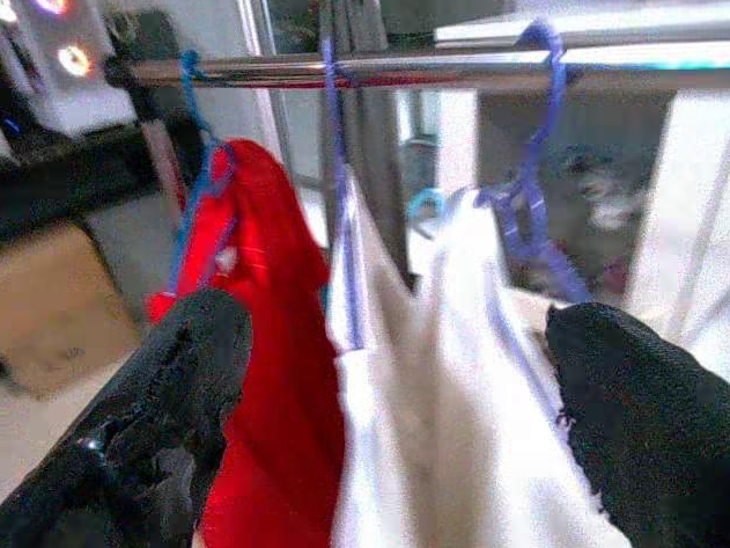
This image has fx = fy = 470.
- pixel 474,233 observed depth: 311 mm.
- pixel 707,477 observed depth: 61 mm.
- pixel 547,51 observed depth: 189 mm.
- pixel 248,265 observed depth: 444 mm.
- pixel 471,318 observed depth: 314 mm.
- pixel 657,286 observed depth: 640 mm.
